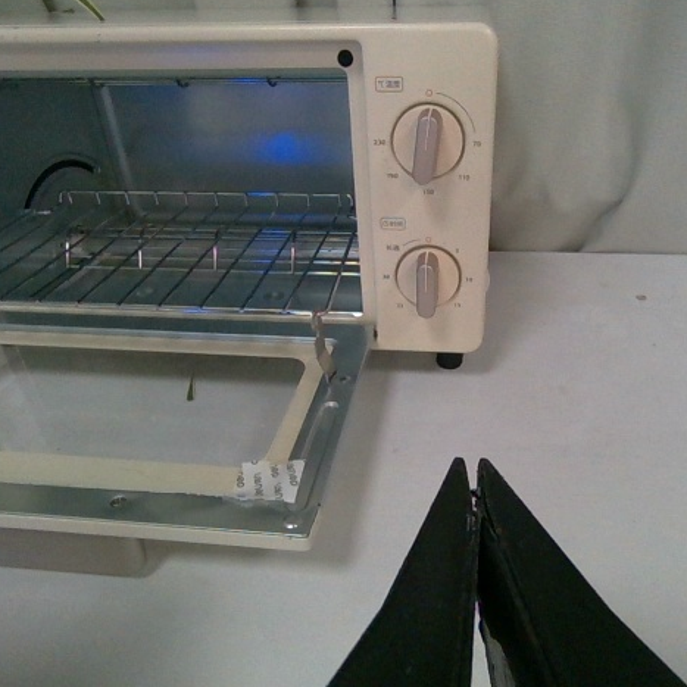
Now find how far the knob @ (428, 131) is from the oven @ (196, 212). Give it in inches.

Roughly 12.4 inches

How wide should I open the fingers to get around the knob @ (428, 131) (inches)?

Roughly 1.4 inches

What depth does the camera see the oven at (inches)?

Roughly 20.6 inches

